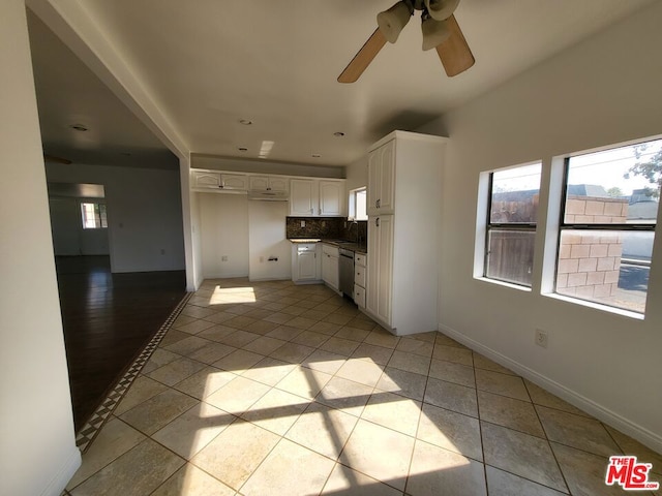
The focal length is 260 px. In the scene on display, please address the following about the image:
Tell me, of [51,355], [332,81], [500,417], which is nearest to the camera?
[51,355]

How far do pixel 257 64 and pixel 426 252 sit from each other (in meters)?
2.43

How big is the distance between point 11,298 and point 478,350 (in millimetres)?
3219

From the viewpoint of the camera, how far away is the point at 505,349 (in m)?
2.33

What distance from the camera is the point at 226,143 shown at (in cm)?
412

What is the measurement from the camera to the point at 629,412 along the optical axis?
159cm

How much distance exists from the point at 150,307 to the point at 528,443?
443 cm

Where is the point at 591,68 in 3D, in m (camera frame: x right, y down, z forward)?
(1.70, -1.17, 1.71)

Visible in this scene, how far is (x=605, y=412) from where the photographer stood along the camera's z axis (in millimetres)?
1688

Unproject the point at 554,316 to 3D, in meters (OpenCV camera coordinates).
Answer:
(1.68, 0.51, 1.96)

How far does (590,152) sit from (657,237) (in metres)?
0.69

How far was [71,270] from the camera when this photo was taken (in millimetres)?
6387

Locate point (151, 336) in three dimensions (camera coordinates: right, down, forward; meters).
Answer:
(-1.97, 0.97, 2.88)

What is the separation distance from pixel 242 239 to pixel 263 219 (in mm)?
739

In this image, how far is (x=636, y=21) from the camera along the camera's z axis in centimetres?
151

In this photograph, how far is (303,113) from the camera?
9.61 ft

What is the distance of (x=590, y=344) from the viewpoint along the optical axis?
177cm

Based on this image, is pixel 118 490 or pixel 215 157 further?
pixel 215 157

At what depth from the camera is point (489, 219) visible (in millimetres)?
2598

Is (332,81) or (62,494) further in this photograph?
(332,81)

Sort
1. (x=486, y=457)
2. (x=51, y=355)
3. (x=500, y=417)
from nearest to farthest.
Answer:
(x=51, y=355) → (x=486, y=457) → (x=500, y=417)

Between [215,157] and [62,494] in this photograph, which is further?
[215,157]

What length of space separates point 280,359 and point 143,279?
15.5 ft
